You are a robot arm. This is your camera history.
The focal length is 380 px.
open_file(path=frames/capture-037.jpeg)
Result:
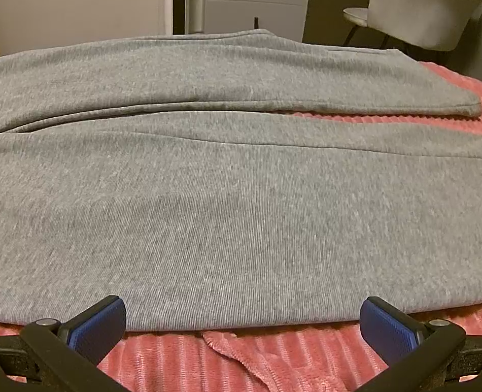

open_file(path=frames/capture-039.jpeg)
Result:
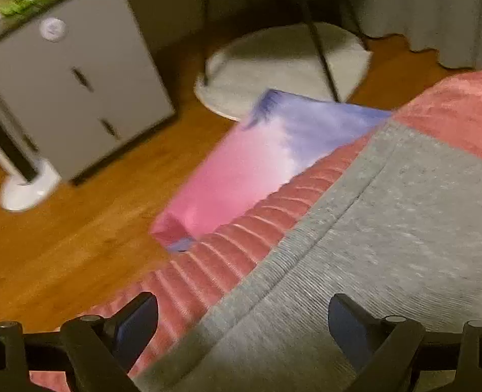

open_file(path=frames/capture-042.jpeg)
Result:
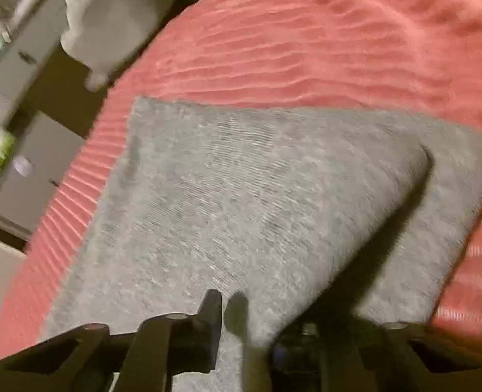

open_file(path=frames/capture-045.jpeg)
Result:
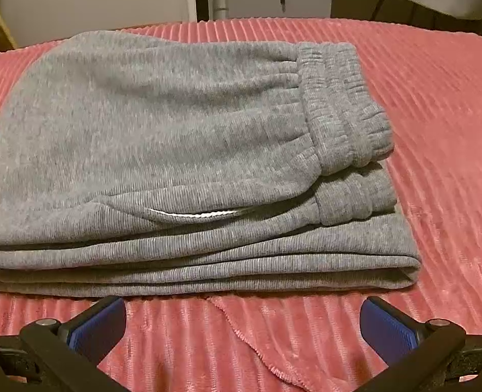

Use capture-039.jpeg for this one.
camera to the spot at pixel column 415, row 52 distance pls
117.1 centimeters
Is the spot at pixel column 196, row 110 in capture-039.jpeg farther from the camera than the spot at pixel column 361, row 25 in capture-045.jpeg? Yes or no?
yes
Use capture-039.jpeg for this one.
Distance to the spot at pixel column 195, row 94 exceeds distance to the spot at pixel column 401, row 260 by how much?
109.0 centimeters
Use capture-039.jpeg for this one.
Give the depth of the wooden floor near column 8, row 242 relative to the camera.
105.2 centimeters
